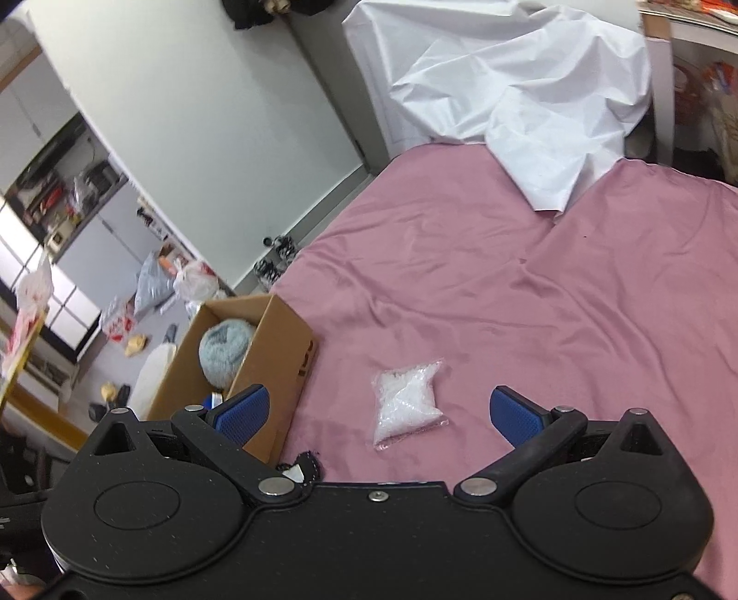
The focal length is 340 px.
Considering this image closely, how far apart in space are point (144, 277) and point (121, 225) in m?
0.476

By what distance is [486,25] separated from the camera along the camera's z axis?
53.9cm

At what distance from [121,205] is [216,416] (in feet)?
8.368

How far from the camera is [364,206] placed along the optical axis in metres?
0.583

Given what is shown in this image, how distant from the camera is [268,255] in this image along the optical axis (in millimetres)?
1485

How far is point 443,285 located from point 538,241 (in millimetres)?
127

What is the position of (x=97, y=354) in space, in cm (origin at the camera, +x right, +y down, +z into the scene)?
(-221.6, 39.4, 202.2)

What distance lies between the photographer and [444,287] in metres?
0.388

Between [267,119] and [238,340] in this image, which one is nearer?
[238,340]

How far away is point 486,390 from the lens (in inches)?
11.28

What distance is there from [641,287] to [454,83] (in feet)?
1.774

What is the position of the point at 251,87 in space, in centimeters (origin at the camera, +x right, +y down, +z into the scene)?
(-53.7, -91.7, 117.3)

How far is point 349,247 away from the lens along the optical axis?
1.716 ft

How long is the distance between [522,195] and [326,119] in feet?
4.437

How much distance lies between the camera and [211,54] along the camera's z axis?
990mm

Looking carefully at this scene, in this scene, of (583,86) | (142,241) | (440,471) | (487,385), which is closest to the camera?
(440,471)

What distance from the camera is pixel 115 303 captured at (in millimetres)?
1819

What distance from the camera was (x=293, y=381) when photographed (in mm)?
371

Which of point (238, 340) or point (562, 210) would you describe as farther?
point (238, 340)

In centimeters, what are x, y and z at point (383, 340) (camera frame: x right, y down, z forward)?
(0.5, 4.0, 37.9)

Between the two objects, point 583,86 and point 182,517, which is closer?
point 182,517

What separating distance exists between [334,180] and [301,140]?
0.274m

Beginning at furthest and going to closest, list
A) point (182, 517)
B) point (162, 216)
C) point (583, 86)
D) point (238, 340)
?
point (162, 216)
point (583, 86)
point (238, 340)
point (182, 517)
